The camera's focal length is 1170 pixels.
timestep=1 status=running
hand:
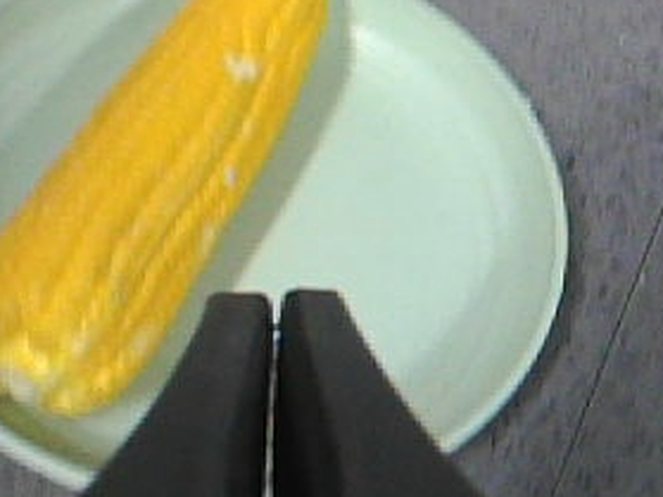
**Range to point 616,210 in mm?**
382 mm

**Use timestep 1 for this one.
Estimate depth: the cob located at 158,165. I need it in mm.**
307 mm

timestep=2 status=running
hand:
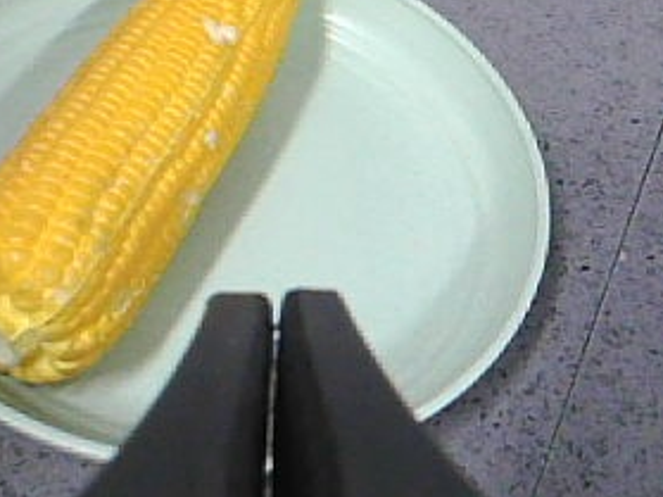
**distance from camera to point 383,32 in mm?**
382 mm

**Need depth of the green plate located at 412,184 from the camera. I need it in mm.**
356 mm

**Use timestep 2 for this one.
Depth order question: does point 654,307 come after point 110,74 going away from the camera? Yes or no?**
Yes

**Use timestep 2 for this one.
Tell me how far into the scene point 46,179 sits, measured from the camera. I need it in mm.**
282 mm

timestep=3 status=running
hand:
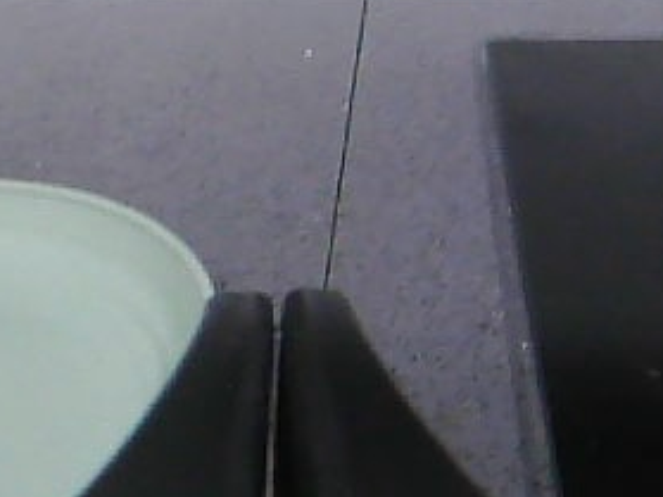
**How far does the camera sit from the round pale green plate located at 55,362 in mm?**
320 mm

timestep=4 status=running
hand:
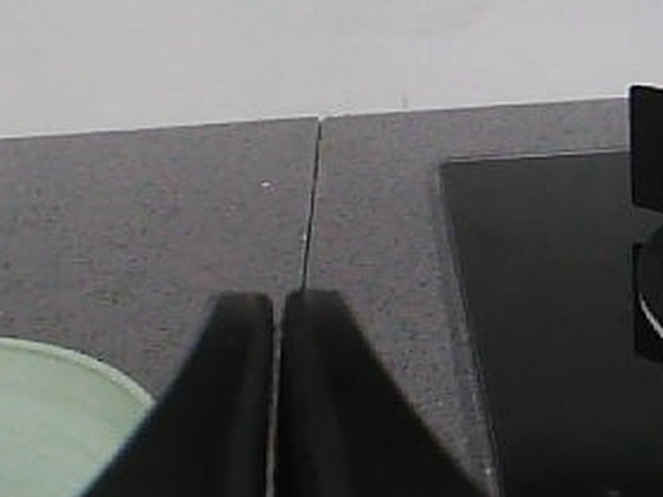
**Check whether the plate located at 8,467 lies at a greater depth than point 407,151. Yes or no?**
No

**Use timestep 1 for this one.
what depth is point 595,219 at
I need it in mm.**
378 mm

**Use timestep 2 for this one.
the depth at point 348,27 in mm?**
385 mm

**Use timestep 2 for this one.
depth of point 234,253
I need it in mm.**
332 mm

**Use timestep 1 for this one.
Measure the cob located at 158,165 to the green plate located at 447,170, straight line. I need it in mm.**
102 mm

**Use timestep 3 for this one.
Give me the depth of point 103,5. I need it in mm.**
618 mm

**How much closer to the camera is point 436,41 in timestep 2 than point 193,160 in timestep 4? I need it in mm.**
228 mm

